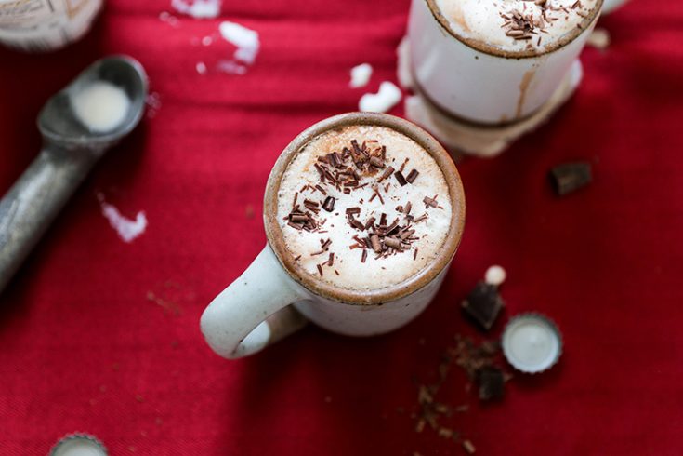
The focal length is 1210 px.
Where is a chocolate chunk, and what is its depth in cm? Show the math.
Pixel: (483, 304)
Edges: (483, 328), (484, 282)
Size in the image = √((484 − 483)² + (328 − 282)²) = 46 px
Actual size ≈ 2.3 cm
Distance = focal length × actual size ÷ size in the image = 1210 × 2.3 ÷ 46 = 60.5 cm
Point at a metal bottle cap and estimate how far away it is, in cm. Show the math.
Pixel: (531, 342)
Edges: (505, 326), (557, 359)
Size in the image = √((557 − 505)² + (359 − 326)²) = 62 px
Actual size ≈ 3.1 cm
Distance = focal length × actual size ÷ size in the image = 1210 × 3.1 ÷ 62 = 60.5 cm
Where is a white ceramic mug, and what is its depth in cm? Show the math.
Pixel: (312, 295)
Edges: (216, 351), (455, 170)
Size in the image = √((455 − 216)² + (351 − 170)²) = 300 px
Actual size ≈ 13.4 cm
Distance = focal length × actual size ÷ size in the image = 1210 × 13.4 ÷ 300 = 54.0 cm
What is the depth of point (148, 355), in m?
0.607
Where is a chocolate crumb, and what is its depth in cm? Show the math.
Pixel: (571, 177)
Edges: (552, 183), (590, 170)
Size in the image = √((590 − 552)² + (183 − 170)²) = 40 px
Actual size ≈ 2.1 cm
Distance = focal length × actual size ÷ size in the image = 1210 × 2.1 ÷ 40 = 63.5 cm
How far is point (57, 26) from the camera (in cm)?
62.6
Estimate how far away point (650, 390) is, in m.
0.604
